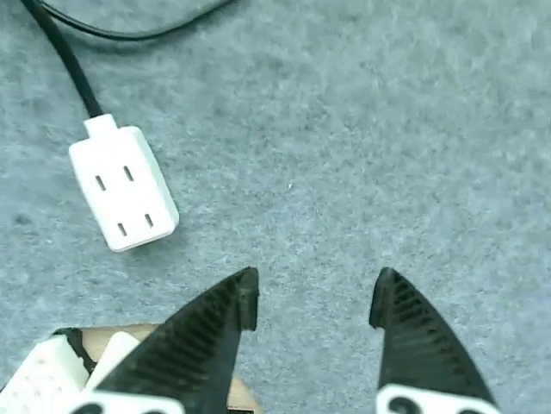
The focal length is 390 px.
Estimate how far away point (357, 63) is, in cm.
18.0
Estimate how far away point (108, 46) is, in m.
0.17
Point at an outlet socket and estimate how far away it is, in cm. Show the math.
Pixel: (123, 185)
Edge pixels: (94, 118), (147, 242)
Size in pixels = √((147 - 94)² + (242 - 118)²) = 135 px
Physical size ≈ 5.7 cm
Depth = focal length × physical size / size in pixels = 390 × 5.7 / 135 = 16.5 cm
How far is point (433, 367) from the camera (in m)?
0.08
